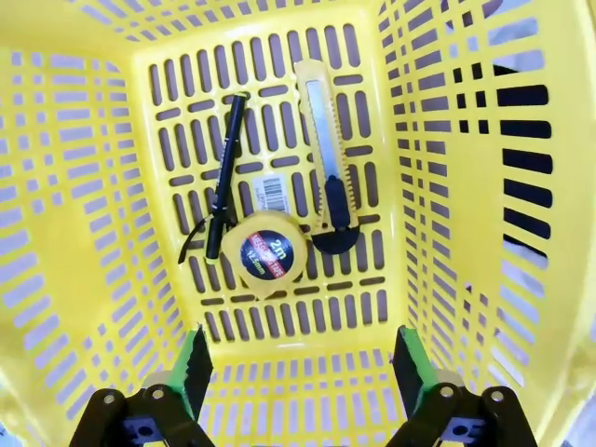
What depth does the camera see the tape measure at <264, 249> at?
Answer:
About 24.5 centimetres.
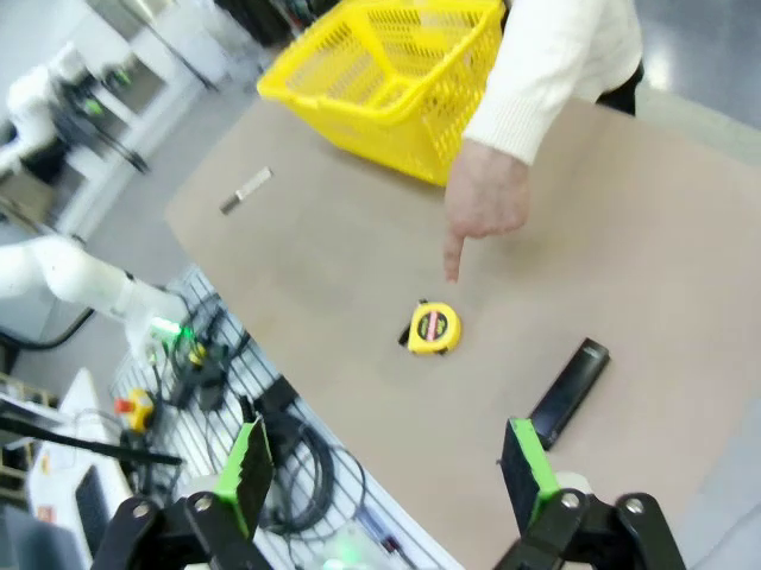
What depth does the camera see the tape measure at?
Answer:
About 49.7 centimetres.
